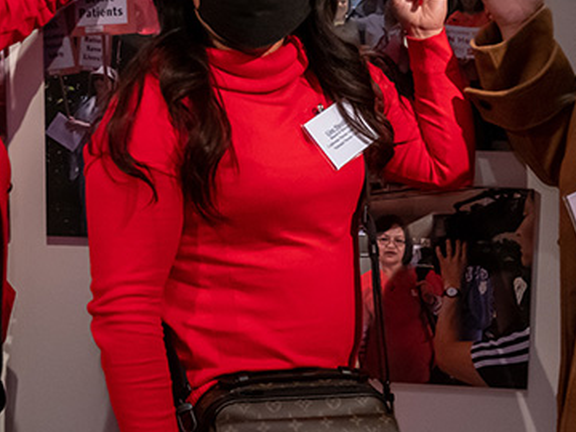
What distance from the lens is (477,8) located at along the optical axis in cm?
191

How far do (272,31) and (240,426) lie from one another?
0.67 meters

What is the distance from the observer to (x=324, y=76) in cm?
172

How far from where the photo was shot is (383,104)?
1.79m

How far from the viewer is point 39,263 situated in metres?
2.10

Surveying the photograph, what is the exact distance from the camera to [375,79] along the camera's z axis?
1.81 m

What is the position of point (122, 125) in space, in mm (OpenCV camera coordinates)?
(-287, -158, 1583)

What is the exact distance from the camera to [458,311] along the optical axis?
80.7 inches

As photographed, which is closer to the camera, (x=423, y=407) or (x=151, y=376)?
(x=151, y=376)

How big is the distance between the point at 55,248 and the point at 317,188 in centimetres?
75

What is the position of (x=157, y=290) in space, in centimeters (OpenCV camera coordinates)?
(-23, 13, 162)

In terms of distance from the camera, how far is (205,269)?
1.66 metres

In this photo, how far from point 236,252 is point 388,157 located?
15.1 inches

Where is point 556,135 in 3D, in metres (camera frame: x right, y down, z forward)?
(0.51, -0.16, 1.76)

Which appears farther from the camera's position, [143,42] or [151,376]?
[143,42]

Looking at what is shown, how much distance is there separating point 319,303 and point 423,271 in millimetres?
431

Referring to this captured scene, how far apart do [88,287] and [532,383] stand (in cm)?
101

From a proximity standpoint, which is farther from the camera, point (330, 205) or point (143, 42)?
point (143, 42)

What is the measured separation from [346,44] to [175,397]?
73cm

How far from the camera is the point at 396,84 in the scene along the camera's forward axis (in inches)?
76.2

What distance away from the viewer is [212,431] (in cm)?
157
